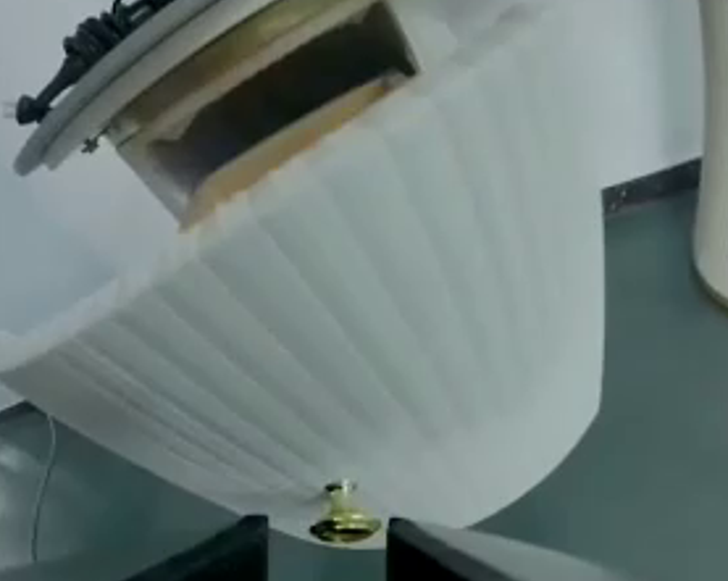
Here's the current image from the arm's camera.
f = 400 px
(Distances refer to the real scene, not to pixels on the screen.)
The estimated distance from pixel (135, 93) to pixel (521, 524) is 77.6 cm.
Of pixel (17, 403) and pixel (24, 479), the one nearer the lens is pixel (24, 479).
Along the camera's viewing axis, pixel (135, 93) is 21.5 cm out.
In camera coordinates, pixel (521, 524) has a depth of 60.0 cm.
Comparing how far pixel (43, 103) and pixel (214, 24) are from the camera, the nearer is pixel (214, 24).
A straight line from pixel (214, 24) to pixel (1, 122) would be 98.3 cm long.
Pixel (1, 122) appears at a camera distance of 71.3 cm.
